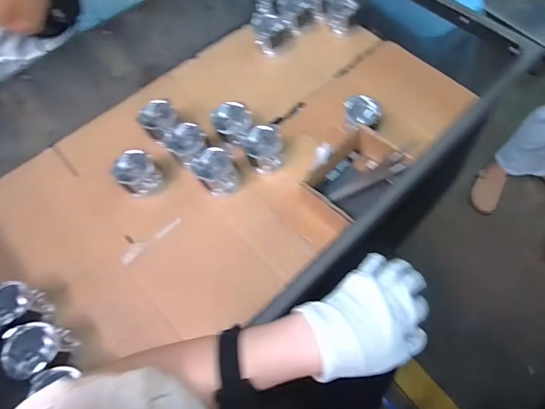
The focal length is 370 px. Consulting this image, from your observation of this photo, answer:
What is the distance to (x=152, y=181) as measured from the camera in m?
0.840

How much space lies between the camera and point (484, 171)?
1.170 meters

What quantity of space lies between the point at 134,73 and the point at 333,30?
522mm

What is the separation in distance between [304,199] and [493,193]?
77.7 cm

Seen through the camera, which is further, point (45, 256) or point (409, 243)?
point (409, 243)

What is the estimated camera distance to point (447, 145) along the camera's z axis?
0.600m

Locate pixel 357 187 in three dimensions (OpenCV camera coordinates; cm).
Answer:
(17.9, -3.6, 74.3)

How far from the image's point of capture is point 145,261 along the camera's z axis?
2.651 ft

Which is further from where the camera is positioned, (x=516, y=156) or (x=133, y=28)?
(x=516, y=156)

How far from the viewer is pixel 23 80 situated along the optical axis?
84.4 centimetres

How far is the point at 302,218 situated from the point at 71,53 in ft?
2.002

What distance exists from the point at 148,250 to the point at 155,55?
0.485 meters

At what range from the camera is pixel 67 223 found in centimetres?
89.3

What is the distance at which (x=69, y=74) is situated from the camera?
89.3 centimetres

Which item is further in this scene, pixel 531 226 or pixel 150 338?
pixel 531 226

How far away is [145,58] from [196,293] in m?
0.584

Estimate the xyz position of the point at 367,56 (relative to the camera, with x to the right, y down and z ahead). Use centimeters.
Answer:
(25.7, -39.7, 94.5)

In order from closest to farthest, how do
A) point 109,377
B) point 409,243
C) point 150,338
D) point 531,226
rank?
1. point 109,377
2. point 150,338
3. point 409,243
4. point 531,226

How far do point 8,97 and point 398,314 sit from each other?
88.7cm

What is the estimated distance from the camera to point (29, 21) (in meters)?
0.752

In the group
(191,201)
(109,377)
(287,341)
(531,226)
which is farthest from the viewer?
(531,226)

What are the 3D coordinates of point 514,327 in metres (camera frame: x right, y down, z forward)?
(0.810, 0.414, 1.133)

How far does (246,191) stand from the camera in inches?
33.19
